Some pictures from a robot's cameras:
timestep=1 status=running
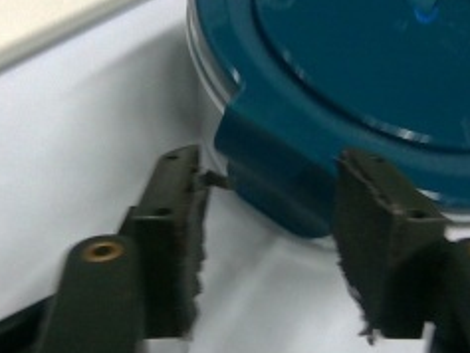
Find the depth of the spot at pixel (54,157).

17.2 cm

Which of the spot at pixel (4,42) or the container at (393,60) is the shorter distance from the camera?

the container at (393,60)

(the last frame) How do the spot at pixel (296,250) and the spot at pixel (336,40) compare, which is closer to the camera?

the spot at pixel (336,40)

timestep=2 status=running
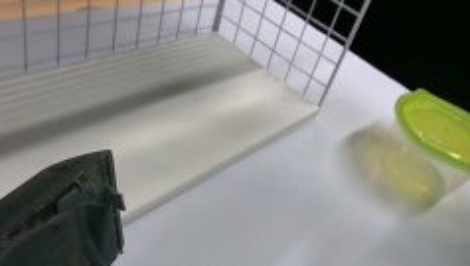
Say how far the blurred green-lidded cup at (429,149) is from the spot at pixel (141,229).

23.3 cm

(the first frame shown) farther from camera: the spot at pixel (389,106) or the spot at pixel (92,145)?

the spot at pixel (92,145)

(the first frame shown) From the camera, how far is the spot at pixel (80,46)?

20.7 cm

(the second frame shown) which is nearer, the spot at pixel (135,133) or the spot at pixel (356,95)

the spot at pixel (135,133)

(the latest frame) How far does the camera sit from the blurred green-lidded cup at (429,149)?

33.8 cm

